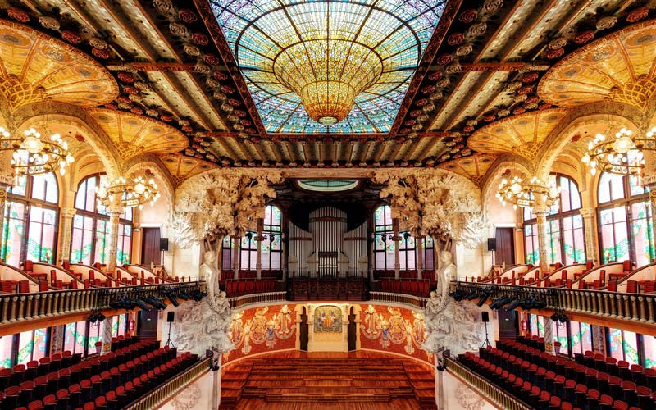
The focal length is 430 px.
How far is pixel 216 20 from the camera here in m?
7.72

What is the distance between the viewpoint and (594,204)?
16.9m

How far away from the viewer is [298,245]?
24.9 meters

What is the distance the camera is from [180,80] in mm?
10602

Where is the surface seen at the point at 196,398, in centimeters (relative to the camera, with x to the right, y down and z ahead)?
(-499, 735, 1617)

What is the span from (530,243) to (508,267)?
73.1 inches

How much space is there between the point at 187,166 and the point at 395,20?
12819 mm

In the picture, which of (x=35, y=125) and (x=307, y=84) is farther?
(x=35, y=125)

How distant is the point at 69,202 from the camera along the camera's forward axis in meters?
17.0

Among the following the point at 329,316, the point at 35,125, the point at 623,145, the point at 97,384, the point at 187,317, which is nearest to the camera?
the point at 623,145

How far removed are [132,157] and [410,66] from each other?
10025mm

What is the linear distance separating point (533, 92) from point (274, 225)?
57.5 feet

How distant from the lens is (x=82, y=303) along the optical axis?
10711mm

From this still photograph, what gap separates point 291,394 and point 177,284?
6.86 meters

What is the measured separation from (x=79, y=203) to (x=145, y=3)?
528 inches

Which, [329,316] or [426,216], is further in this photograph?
[329,316]

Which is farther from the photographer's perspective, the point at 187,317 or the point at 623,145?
the point at 187,317

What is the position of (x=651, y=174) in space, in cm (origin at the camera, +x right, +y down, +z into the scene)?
(732, -70, 965)

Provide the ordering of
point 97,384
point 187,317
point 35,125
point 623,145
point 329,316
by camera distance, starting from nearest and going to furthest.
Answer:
point 623,145 < point 97,384 < point 35,125 < point 187,317 < point 329,316

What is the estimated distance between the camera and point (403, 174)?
63.5ft

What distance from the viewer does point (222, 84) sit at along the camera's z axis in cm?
1071

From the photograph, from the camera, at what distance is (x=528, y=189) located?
13461mm

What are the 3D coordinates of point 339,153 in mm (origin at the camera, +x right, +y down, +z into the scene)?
(460, -2130, 17719)
